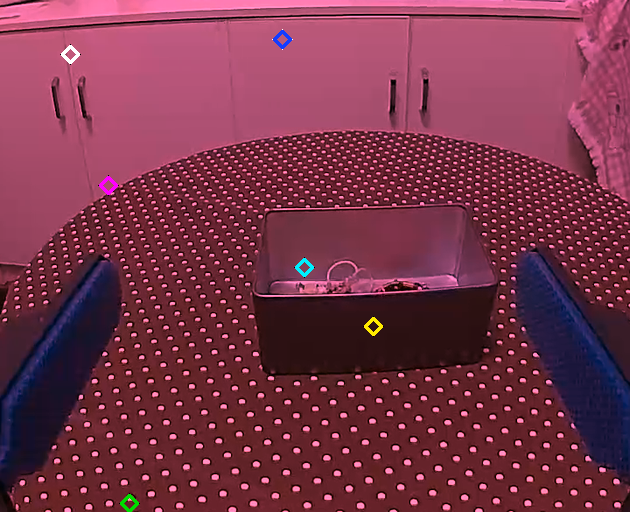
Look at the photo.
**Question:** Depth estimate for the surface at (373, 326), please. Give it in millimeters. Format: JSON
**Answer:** {"value_mm": 314}

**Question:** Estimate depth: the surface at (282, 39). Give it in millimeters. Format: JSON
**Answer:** {"value_mm": 1027}

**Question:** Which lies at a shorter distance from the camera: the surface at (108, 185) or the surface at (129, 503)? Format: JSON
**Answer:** {"value": "surface at (129, 503)"}

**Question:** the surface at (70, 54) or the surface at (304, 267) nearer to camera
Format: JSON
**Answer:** {"value": "surface at (304, 267)"}

